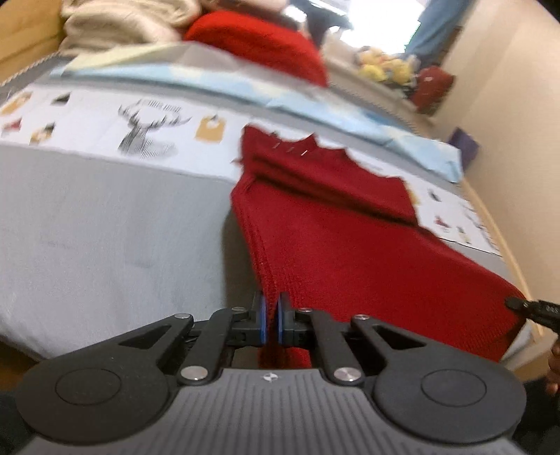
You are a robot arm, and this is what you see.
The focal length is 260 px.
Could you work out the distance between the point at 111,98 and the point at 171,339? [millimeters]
It's about 707 millimeters.
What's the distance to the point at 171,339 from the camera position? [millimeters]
About 77 millimeters from the camera.
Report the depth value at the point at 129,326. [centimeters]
I'd say 24.9 centimeters.
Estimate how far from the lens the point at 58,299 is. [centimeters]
Its depth is about 22.6 centimeters.
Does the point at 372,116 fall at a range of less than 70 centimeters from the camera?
No
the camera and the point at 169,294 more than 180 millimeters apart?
Yes
